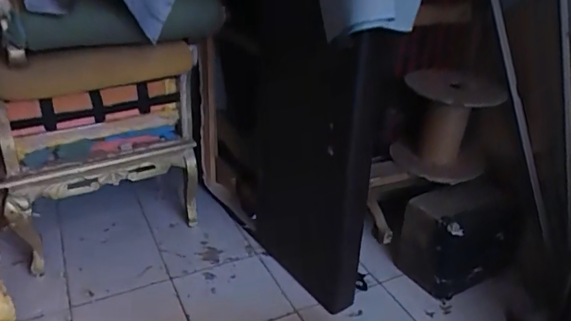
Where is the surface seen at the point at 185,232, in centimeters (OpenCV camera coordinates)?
(-35.3, 25.4, 171.5)

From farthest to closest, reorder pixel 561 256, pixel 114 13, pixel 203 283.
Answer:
pixel 203 283 > pixel 561 256 > pixel 114 13

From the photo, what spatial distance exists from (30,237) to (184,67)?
0.67 m

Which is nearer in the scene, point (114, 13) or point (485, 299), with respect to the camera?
point (114, 13)

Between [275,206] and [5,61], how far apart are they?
2.899ft

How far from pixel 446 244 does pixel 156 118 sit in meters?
0.99

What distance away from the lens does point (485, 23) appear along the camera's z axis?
1.51 metres

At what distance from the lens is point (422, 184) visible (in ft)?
4.92

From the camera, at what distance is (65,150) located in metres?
1.40

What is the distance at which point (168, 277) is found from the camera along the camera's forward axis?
1522 millimetres

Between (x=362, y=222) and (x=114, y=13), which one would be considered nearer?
(x=114, y=13)

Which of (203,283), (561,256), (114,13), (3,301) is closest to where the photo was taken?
(114,13)

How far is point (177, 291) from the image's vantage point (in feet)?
4.83

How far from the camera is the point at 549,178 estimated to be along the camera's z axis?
4.681 feet

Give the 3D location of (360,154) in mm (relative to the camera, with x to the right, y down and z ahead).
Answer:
(209, -16, 1347)

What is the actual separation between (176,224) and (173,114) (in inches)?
16.10

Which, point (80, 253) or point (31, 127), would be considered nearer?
point (31, 127)

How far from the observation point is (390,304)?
4.711 ft

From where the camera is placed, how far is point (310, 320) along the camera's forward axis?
4.590 ft

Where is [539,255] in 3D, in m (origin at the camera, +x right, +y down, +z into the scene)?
(0.740, 0.278, 1.419)

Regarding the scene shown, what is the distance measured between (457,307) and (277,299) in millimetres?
537

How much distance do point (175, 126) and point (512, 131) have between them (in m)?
1.04

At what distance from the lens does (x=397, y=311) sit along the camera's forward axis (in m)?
1.41
